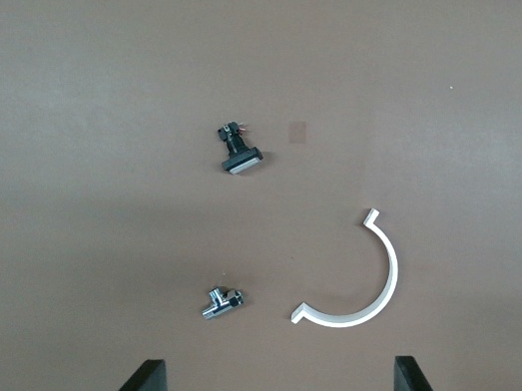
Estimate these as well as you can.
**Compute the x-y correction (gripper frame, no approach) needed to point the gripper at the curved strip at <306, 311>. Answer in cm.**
Aligning the claw with the curved strip at <306, 311> in gripper coordinates takes 1 cm to the right and 10 cm down.

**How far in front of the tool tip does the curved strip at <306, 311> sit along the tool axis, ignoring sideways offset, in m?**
Around 0.37 m forward.

